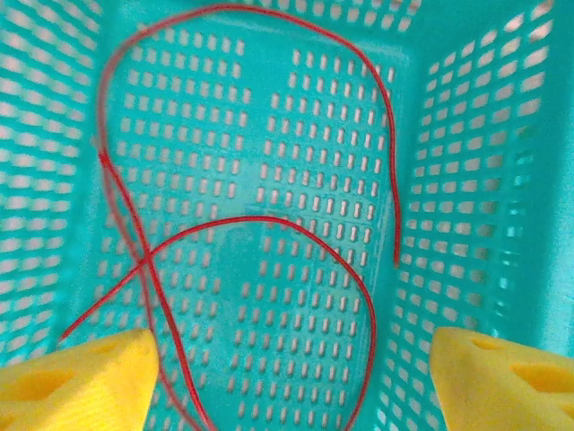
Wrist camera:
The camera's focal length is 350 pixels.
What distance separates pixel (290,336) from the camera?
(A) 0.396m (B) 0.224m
B
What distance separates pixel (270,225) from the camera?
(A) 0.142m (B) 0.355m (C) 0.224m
C
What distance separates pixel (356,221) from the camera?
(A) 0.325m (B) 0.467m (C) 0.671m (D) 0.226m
D
